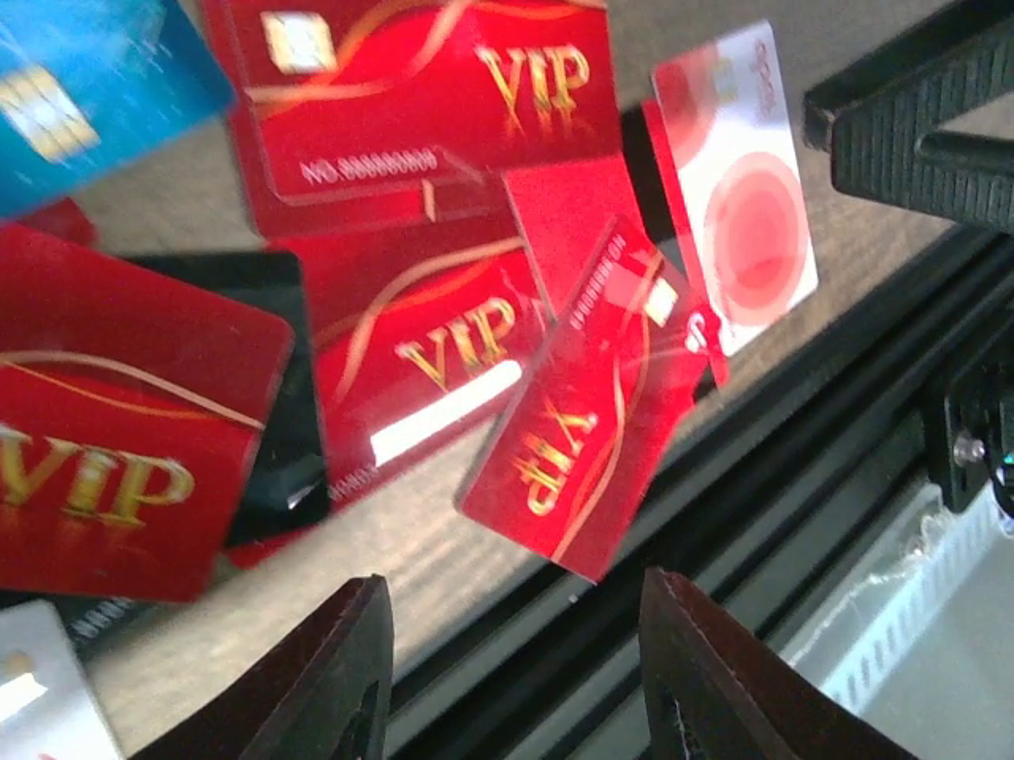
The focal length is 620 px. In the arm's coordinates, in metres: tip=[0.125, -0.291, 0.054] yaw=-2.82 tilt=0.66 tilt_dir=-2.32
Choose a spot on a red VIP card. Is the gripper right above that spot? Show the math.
Red VIP card: at (138, 379)
Going straight down, the gripper lands at: (393, 522)
Error right in the image ≈ -0.045 m
Error up in the image ≈ 0.035 m
Image right, in the arm's axes = (cos(yaw), sin(yaw)) = (cos(-2.82), sin(-2.82)) = (-0.949, -0.316)
Image up, in the arm's axes = (-sin(yaw), cos(yaw)) = (0.316, -0.949)
Move = error right * image right + error up * image up = -0.045 * (-0.949, -0.316) + 0.035 * (0.316, -0.949) = (0.054, -0.019) m
New position = tip + move = (0.125, -0.291) + (0.054, -0.019) = (0.179, -0.310) m
Distance to move = sqrt(0.054^2 + (-0.019)^2) = 0.057 m
Lined up (within 0.02 m)? 0.057 >= 0.02, so no
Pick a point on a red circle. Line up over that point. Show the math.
Red circle: at (754, 220)
Going straight down, the gripper lands at: (393, 522)
Error right in the image ≈ 0.120 m
Error up in the image ≈ 0.071 m
Image right, in the arm's axes = (cos(yaw), sin(yaw)) = (cos(-2.82), sin(-2.82)) = (-0.949, -0.316)
Image up, in the arm's axes = (-sin(yaw), cos(yaw)) = (0.316, -0.949)
Move = error right * image right + error up * image up = 0.120 * (-0.949, -0.316) + 0.071 * (0.316, -0.949) = (-0.091, -0.105) m
New position = tip + move = (0.125, -0.291) + (-0.091, -0.105) = (0.034, -0.396) m
Distance to move = sqrt((-0.091)^2 + (-0.105)^2) = 0.139 m
Lined up to begin with (within 0.02 m)? 0.139 >= 0.02, so no
